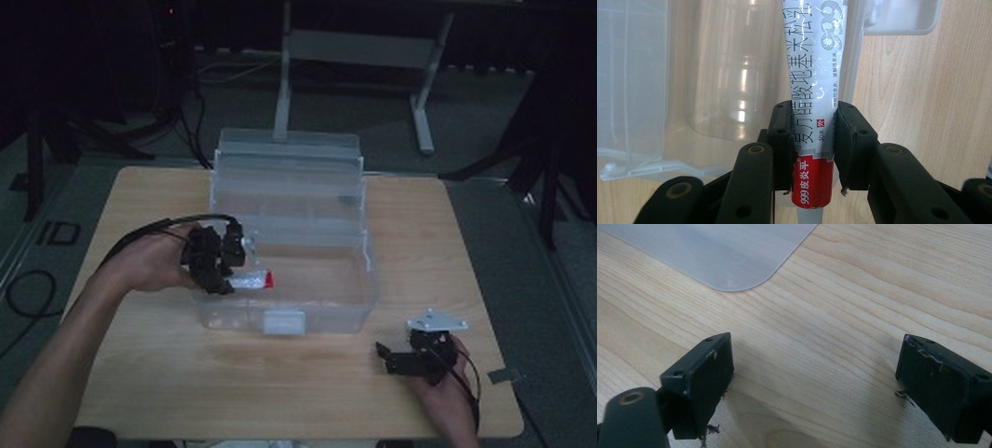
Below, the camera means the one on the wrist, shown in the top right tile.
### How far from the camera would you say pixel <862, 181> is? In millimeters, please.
About 77 millimeters

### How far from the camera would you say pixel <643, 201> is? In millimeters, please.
About 288 millimeters

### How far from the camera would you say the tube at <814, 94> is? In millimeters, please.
About 79 millimeters

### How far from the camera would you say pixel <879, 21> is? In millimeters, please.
About 128 millimeters

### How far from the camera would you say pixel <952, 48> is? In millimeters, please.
About 210 millimeters

